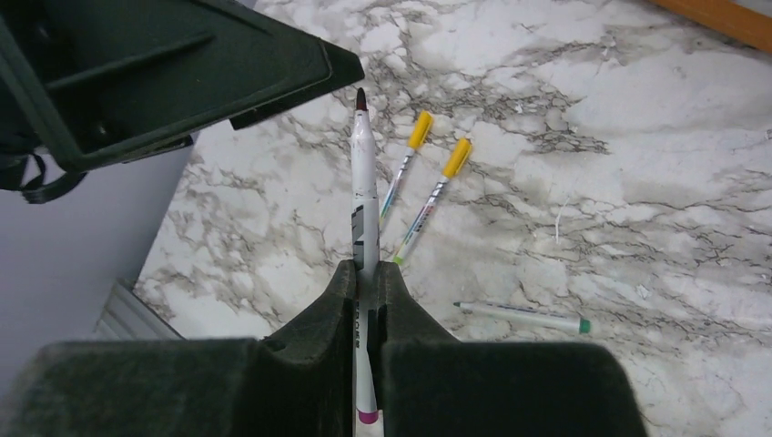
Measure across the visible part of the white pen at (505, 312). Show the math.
True size ≈ 11.3 cm
Edge pixels: (453, 303), (591, 327)
Apparent size = sqrt((591 - 453)^2 + (327 - 303)^2) = 140 px
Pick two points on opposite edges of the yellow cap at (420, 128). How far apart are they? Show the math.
True size ≈ 3.9 cm
Edge pixels: (413, 147), (428, 113)
Apparent size = sqrt((428 - 413)^2 + (147 - 113)^2) = 37 px
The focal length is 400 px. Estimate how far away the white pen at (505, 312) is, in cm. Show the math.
Distance from the camera = focal length * true size / apparent size = 400 * 11.3 / 140 = 32.3 cm
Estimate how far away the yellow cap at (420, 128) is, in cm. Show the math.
Distance from the camera = focal length * true size / apparent size = 400 * 3.9 / 37 = 42.2 cm
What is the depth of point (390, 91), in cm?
45.3
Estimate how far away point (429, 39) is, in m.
0.44
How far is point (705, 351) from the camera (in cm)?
27.6
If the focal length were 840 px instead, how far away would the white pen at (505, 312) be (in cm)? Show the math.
Distance from the camera = focal length * true size / apparent size = 840 * 11.3 / 140 = 67.8 cm
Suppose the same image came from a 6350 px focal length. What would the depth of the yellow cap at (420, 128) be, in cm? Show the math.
Distance from the camera = focal length * true size / apparent size = 6350 * 3.9 / 37 = 669.3 cm
